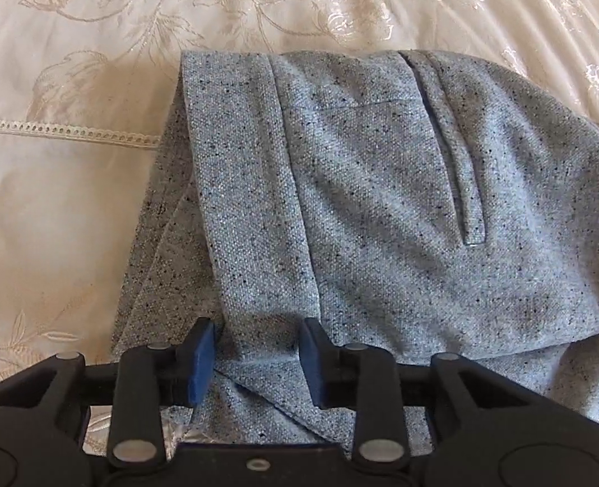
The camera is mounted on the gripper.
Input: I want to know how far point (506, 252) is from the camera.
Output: The distance between the lens and point (506, 252) is 16.2 cm.
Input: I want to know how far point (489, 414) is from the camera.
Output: The estimated depth of point (489, 414) from the camera is 6.7 cm.
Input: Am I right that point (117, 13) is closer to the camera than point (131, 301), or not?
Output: no
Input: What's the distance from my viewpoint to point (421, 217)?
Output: In camera coordinates, point (421, 217) has a depth of 15.8 cm.
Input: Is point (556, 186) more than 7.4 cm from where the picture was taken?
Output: yes
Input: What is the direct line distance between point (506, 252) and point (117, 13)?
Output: The segment joining point (506, 252) and point (117, 13) has a length of 24.6 cm.
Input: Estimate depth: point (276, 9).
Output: The photo places point (276, 9) at a depth of 22.0 cm.
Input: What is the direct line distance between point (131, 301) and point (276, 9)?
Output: The straight-line distance between point (131, 301) and point (276, 9) is 18.4 cm.
